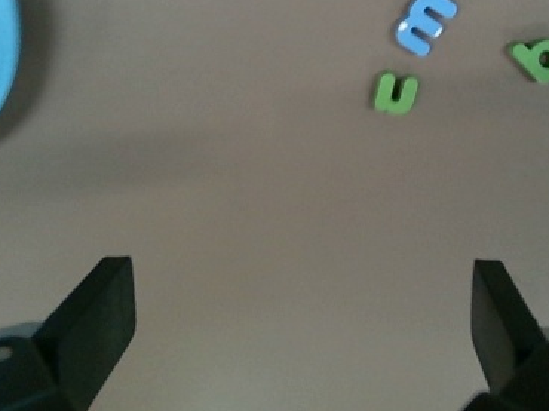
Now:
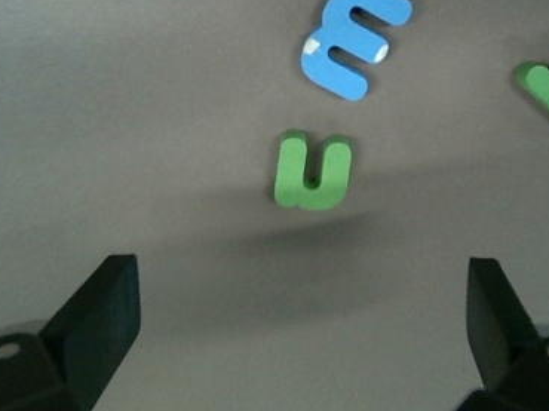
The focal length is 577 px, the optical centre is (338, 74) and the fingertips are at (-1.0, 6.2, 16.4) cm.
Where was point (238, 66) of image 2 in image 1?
[361, 33]
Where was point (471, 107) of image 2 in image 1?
[482, 64]
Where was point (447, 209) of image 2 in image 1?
[465, 119]
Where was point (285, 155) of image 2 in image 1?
[382, 83]
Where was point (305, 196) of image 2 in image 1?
[391, 106]
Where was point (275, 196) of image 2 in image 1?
[374, 105]
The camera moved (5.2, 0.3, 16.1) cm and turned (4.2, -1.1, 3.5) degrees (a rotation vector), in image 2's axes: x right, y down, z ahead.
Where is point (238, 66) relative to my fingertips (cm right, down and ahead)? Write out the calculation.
Match in image 1: (361, 33)
Lens distortion: small
With the camera's turn undone = (361, 33) rotated by (-4.2, 1.1, -3.5) degrees = (371, 74)
Shift in x = 371 - 238 = 133 px
Pixels from centre = 371 - 338 = 33 px
Depth = (focal length * move right - pixels from centre * move ahead) / shift = (577 * 5.2 - 33 * 16.1) / 133 = (3000.4 - 531.3) / 133 = 2469.1 / 133 = 18.6 cm
Right of the camera = (x - centre x) * depth / focal length = (238 - 338) * 18.6 / 577 = -3.2 cm
Down from the camera = (y - centre y) * depth / focal length = (66 - 74) * 18.6 / 577 = -0.3 cm
Offset = (right, down, depth) - fingertips = (-3.2, -0.3, 18.6) - (-1.0, 6.2, 16.4) = (-2.2, -6.5, 2.2) cm
Is that point where the fingertips would close? no
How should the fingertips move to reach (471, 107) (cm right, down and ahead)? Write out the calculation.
Match in image 1: (482, 64)
Lens distortion: small, but the shift is too small to rely on once the turn is undone
Depth ~ 19.1 cm
Right of the camera = (x - centre x) * depth / focal length = (471 - 338) * 19.1 / 577 = 4.4 cm
Down from the camera = (y - centre y) * depth / focal length = (107 - 74) * 19.1 / 577 = 1.1 cm
Offset = (right, down, depth) - fingertips = (4.4, 1.1, 19.1) - (-1.0, 6.2, 16.4) = (5.4, -5.1, 2.7) cm
Is that point where the fingertips would close? no
